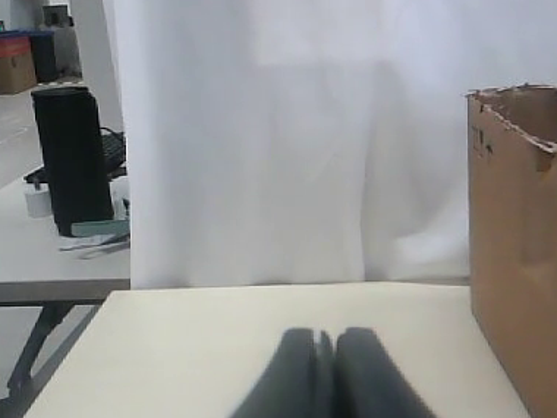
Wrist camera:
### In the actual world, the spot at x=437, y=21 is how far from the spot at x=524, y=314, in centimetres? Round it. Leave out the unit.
30

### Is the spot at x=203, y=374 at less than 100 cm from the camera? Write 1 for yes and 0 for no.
1

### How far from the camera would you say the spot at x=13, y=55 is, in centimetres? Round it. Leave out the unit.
565

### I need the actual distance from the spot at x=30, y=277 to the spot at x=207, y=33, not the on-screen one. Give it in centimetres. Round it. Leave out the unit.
39

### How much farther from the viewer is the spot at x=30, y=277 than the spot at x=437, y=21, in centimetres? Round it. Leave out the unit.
22

